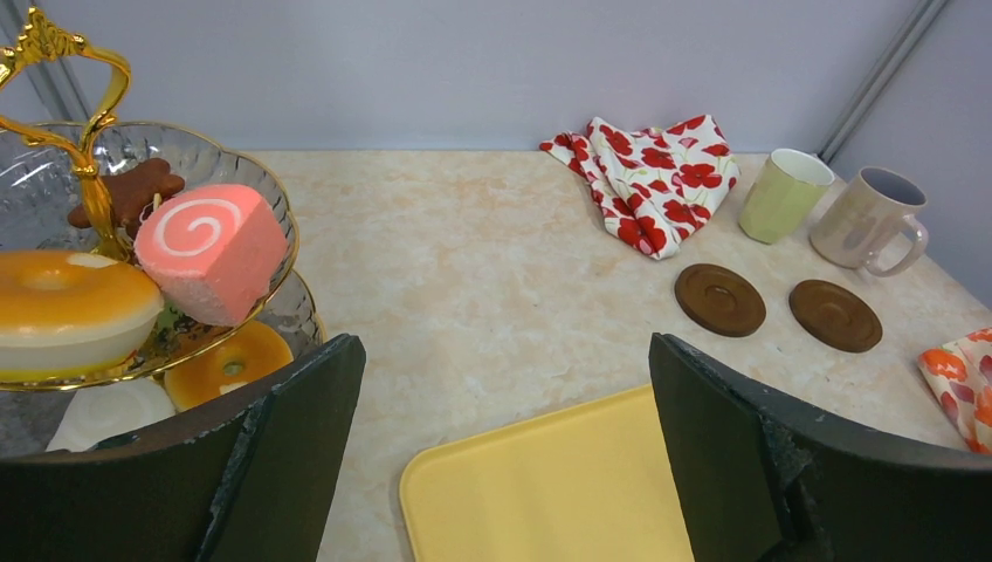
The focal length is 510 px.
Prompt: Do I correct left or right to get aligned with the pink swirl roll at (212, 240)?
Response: left

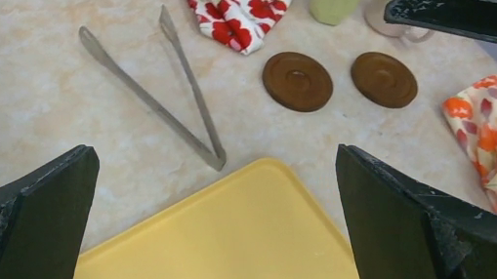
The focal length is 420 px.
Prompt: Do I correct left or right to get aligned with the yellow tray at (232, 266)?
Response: right

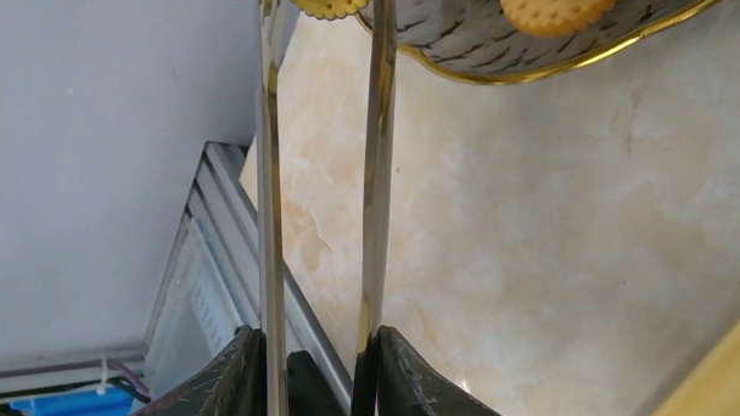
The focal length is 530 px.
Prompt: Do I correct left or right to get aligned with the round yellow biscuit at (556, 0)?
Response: right

